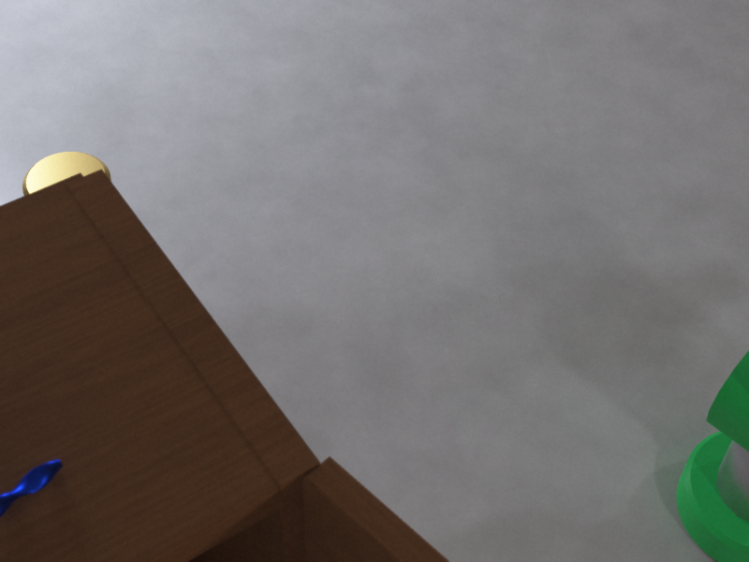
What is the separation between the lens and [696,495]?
0.929 metres

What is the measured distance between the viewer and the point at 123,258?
1.703 ft

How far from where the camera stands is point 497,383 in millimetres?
1034

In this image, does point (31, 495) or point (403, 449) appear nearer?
point (31, 495)

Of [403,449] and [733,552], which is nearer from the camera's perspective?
[733,552]

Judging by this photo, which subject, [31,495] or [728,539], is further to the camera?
[728,539]

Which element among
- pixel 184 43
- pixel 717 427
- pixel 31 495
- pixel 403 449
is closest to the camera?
pixel 31 495

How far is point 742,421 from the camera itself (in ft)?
2.751

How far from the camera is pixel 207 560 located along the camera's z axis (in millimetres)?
651

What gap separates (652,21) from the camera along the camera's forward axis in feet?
4.472

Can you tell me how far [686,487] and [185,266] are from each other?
48.3 cm

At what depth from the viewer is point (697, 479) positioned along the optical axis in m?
0.938

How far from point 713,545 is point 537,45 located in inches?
24.54

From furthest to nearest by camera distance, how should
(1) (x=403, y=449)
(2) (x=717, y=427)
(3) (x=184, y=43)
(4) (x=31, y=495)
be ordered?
(3) (x=184, y=43) → (1) (x=403, y=449) → (2) (x=717, y=427) → (4) (x=31, y=495)

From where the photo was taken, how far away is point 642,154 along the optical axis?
1222 millimetres

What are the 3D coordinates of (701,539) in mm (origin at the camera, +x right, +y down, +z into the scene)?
(252, 200, 927)

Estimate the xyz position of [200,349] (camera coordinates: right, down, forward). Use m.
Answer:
(-0.071, 0.028, 0.489)

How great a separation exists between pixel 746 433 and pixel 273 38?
71.3 cm

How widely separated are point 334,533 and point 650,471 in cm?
57.6

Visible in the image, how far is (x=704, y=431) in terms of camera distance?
39.71 inches

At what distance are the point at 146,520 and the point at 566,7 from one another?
1.061m

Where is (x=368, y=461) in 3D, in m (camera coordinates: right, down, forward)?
(-0.005, 0.147, 0.980)

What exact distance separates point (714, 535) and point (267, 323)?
0.416 meters
